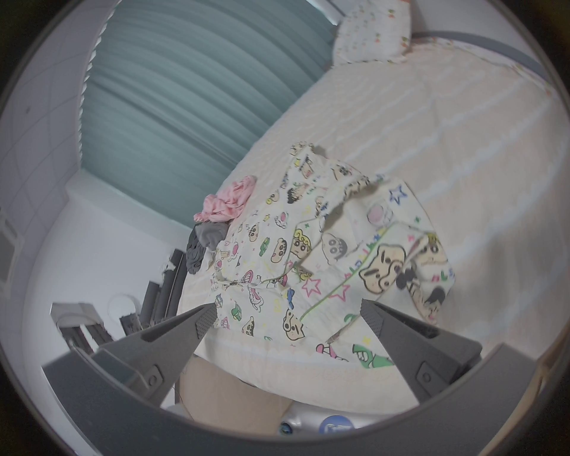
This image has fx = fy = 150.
Compute the depth of pixel column 351, row 158 in camera coordinates. (in cm) Round it.
=> From the viewpoint of this photo, pixel column 351, row 158 is 26 cm away.
depth from camera for pixel column 270, row 119
(in cm) Round it.
=> Seen from the camera, pixel column 270, row 119 lies at a depth of 131 cm.
how much farther is pixel column 190, row 153 compared to pixel column 359, row 321
(in cm) Round it.
=> The depth of pixel column 190, row 153 exceeds that of pixel column 359, row 321 by 136 cm.
What's the distance to pixel column 277, row 183 from the camera position? (in cm) Round it.
=> The camera sees pixel column 277, row 183 at a depth of 46 cm.
How far away does pixel column 216, row 131 sit from the point where this was shot? (in cm) Round it.
=> Pixel column 216, row 131 is at a depth of 136 cm.
What's the camera depth reading for pixel column 246, row 104? (in cm) Round it.
=> The estimated depth of pixel column 246, row 104 from the camera is 118 cm.
